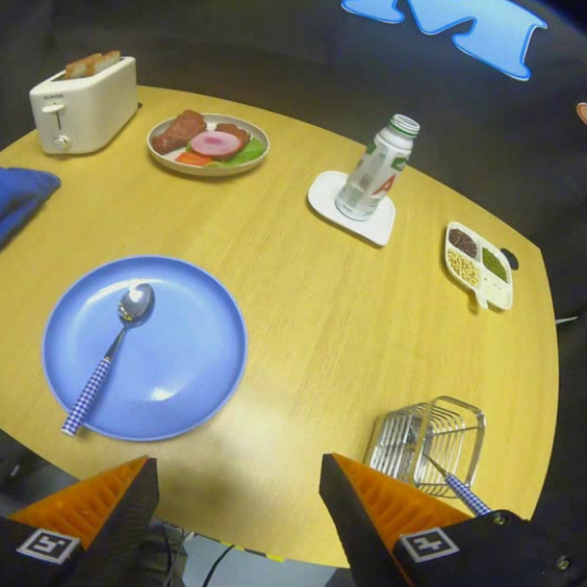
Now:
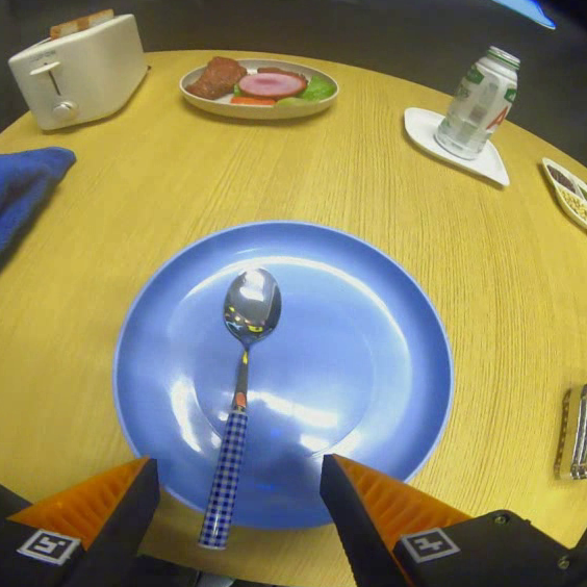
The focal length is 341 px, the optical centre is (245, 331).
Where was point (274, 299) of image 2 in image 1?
[149, 303]
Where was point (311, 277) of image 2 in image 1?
[176, 294]
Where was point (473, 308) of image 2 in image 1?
[295, 333]
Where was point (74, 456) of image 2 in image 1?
[9, 379]
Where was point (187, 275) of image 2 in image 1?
[102, 280]
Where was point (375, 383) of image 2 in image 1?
[196, 366]
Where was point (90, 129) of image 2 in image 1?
[77, 160]
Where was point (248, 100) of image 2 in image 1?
[190, 157]
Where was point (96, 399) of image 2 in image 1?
[31, 346]
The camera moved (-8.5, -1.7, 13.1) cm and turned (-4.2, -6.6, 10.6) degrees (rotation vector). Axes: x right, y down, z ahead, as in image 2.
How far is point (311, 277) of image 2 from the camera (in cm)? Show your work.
Same point in image 1: (176, 294)
Lens distortion: too large to triangulate
Estimated depth ~ 22.4 cm
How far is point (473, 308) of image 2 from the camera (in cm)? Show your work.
Same point in image 1: (295, 333)
Lens distortion: too large to triangulate
Estimated depth ~ 22.3 cm
